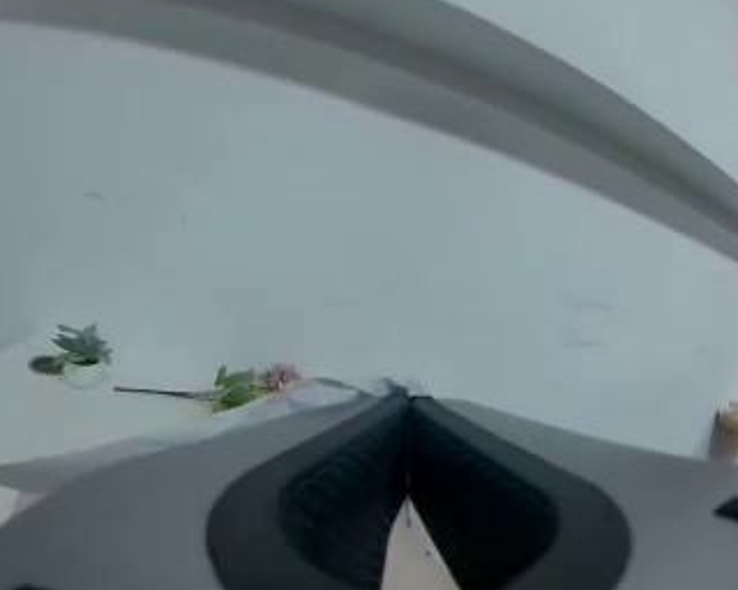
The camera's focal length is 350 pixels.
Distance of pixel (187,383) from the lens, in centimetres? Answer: Roughly 59.9 centimetres from the viewpoint.
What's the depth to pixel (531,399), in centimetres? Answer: Somewhere near 77.0 centimetres.
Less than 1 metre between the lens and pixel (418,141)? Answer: yes
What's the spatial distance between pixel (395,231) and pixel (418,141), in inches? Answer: Around 7.1 inches.
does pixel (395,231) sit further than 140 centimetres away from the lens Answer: no
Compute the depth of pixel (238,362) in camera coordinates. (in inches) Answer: Roughly 24.2 inches.
